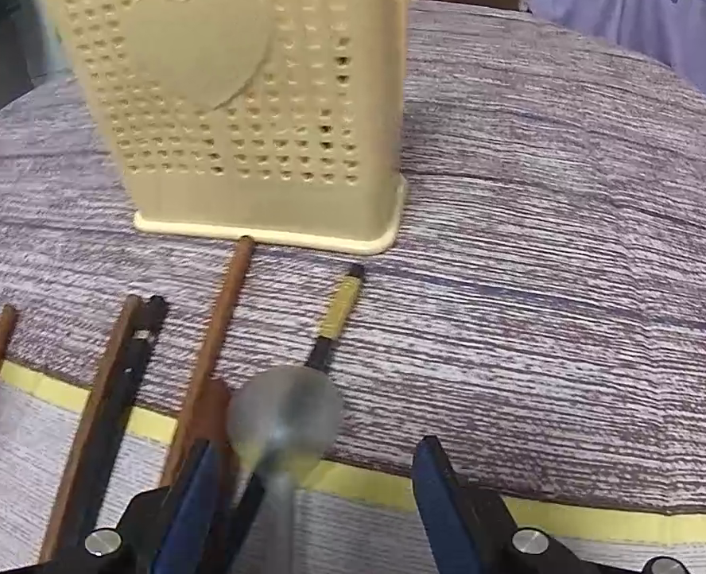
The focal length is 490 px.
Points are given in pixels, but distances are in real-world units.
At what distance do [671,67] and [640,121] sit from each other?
1.323 feet

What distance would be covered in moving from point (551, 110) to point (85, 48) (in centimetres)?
28.7

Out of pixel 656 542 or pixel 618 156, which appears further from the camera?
pixel 618 156

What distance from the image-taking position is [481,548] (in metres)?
0.076

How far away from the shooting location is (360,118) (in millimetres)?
167

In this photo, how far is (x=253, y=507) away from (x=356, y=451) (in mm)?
38

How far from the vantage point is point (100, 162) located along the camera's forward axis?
0.936 feet

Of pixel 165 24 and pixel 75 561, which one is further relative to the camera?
pixel 165 24

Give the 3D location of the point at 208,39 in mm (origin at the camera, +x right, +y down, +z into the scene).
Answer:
(-48, -87, 148)

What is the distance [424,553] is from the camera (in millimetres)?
128

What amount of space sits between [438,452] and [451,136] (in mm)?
217

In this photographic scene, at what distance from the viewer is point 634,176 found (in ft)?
0.831

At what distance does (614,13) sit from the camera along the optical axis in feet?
1.784

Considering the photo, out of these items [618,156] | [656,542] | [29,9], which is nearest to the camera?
[656,542]

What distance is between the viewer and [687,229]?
0.221 metres

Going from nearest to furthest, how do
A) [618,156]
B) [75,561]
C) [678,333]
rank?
1. [75,561]
2. [678,333]
3. [618,156]

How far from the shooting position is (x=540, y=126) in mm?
288

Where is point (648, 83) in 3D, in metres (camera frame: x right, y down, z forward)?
(0.265, -0.185, 0.350)

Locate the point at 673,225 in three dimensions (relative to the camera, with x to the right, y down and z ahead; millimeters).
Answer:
(174, -36, 223)

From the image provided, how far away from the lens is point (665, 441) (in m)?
0.146

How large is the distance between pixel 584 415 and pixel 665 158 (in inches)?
8.42

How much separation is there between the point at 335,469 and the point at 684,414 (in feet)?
0.440
